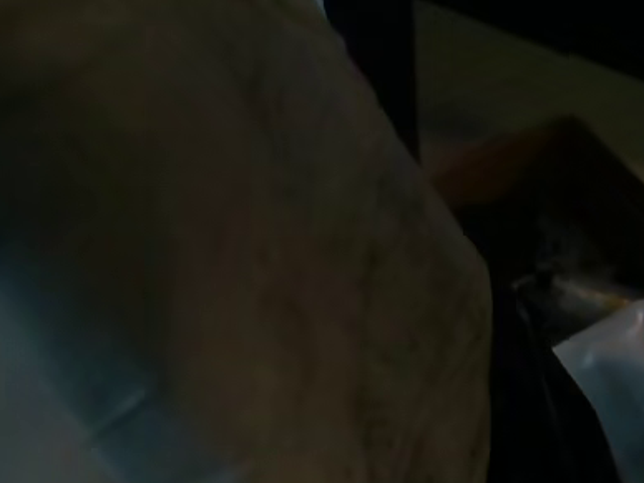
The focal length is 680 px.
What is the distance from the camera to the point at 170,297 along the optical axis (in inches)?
2.06

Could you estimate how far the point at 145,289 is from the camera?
0.051 metres

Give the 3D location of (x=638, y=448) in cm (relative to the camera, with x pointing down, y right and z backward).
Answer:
(18.2, 27.6, -57.5)

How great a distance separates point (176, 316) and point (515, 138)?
2.543ft

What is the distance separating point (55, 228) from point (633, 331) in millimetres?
679

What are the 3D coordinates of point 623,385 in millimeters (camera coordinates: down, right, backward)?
(135, 281, -612)

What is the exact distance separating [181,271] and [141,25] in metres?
0.020

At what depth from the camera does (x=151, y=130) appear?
5.5 centimetres

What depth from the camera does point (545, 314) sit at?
71.2 cm

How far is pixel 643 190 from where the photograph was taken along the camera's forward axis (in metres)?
0.714

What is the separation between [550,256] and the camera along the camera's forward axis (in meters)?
0.781

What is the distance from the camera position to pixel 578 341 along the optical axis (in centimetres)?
63.4

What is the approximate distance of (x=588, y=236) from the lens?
0.814 metres

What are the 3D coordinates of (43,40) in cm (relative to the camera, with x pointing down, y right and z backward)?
(-1.5, -2.1, -5.1)

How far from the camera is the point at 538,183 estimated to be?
83.8cm
